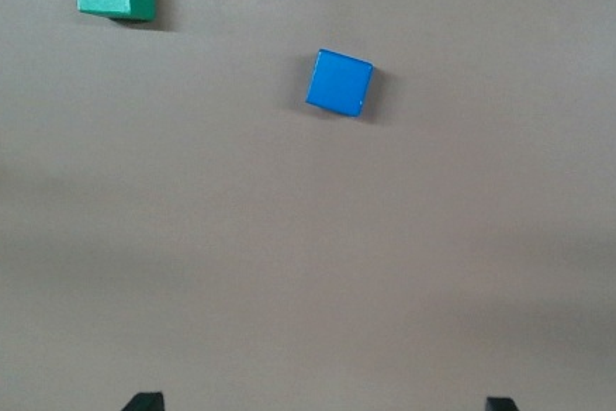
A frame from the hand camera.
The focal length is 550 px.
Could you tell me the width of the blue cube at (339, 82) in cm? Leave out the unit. 5.0
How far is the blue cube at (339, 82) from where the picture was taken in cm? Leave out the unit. 48.8
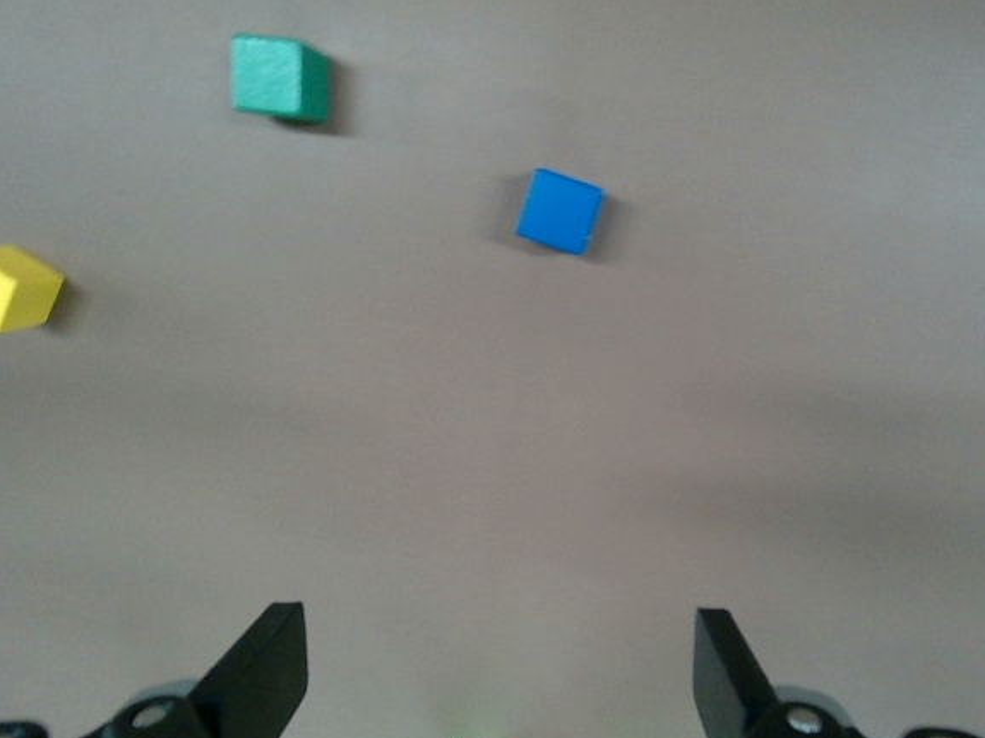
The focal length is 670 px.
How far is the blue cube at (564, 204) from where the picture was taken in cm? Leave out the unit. 47.0
